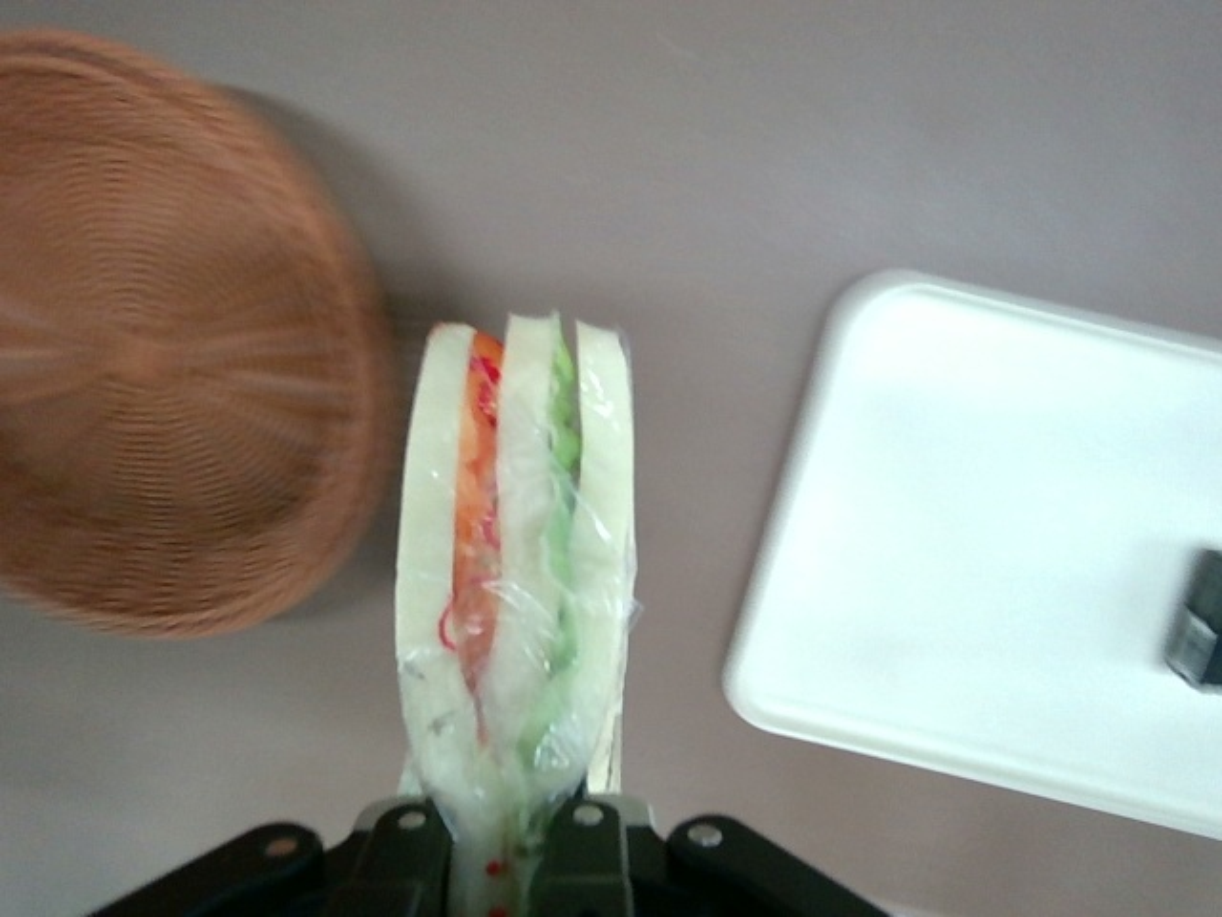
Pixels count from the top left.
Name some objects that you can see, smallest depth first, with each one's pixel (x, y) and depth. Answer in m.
1. white tray: [993, 512], 0.395 m
2. brown wicker basket: [197, 388], 0.397 m

